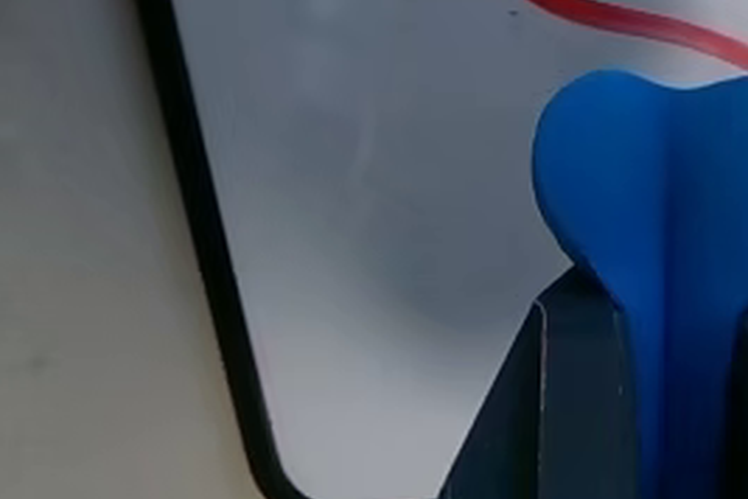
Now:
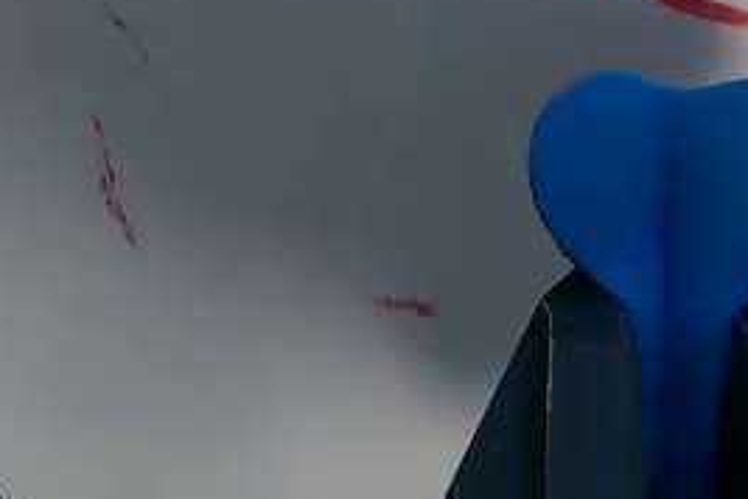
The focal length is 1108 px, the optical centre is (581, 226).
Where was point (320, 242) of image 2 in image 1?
[618, 39]
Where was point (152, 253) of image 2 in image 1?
[442, 36]
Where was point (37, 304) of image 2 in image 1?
[313, 80]
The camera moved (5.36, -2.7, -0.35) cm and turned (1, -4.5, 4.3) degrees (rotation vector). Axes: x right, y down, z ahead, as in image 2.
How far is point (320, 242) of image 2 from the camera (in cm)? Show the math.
In image 1: (618, 39)
Lens distortion: small
Corrected for the turn = (618, 39) rotated by (-1, 4.5, -4.3) degrees = (692, 52)
Shift in x = 692 − 320 = 372 px
Pixels from centre = 692 − 581 = 111 px
Depth = (focal length × move right − pixels from centre × move ahead) ÷ shift = (1108 × 5.36 − 111 × (-0.35)) ÷ 372 = (5938.88 − (-38.85)) ÷ 372 = 5977.73 ÷ 372 = 16.1 cm
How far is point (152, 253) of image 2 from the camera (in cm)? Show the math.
In image 1: (442, 36)
Lens distortion: small
Corrected for the turn = (442, 36) rotated by (-1, 4.5, -4.3) degrees = (517, 65)
Shift in x = 517 − 152 = 365 px
Pixels from centre = 517 − 581 = -64 px
Depth = (focal length × move right − pixels from centre × move ahead) ÷ shift = (1108 × 5.36 − (-64) × (-0.35)) ÷ 365 = (5938.88 − 22.4) ÷ 365 = 5916.48 ÷ 365 = 16.2 cm
